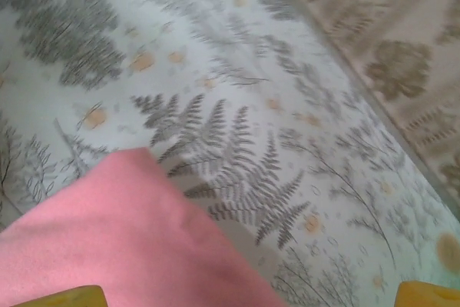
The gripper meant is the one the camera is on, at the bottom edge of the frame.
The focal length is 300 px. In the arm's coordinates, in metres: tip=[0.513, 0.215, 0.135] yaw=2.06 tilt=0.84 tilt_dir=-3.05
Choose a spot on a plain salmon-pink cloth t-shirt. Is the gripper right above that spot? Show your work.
Plain salmon-pink cloth t-shirt: pixel (190, 306)
Where the gripper would land: (190, 292)
Error right in the picture ≈ 0.000 m
Error up in the picture ≈ -0.008 m
Picture right, in the arm's axes = (cos(yaw), sin(yaw)) = (cos(2.06), sin(2.06)) = (-0.470, 0.883)
Picture up, in the arm's axes = (-sin(yaw), cos(yaw)) = (-0.883, -0.470)
Move = error right · picture right + error up · picture up = 0.000 · (-0.470, 0.883) + (-0.008) · (-0.883, -0.470) = (0.007, 0.004) m
Goal = tip + move = (0.513, 0.215) + (0.007, 0.004) = (0.520, 0.219) m
Length of the move = √(0.007² + 0.004²) = 0.008 m
Lined up (within 0.02 m)? 0.008 < 0.02, so yes
